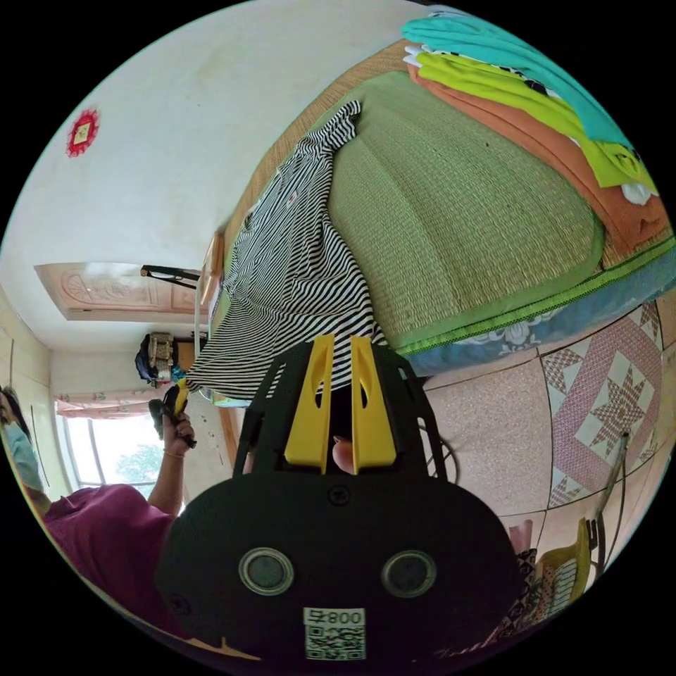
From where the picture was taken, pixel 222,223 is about 103 cm away.
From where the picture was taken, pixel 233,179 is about 77 cm away.
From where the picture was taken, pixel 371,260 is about 27 cm away.
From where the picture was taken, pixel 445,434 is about 69 cm away.
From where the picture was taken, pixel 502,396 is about 54 cm away.
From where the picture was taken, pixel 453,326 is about 18 cm away.
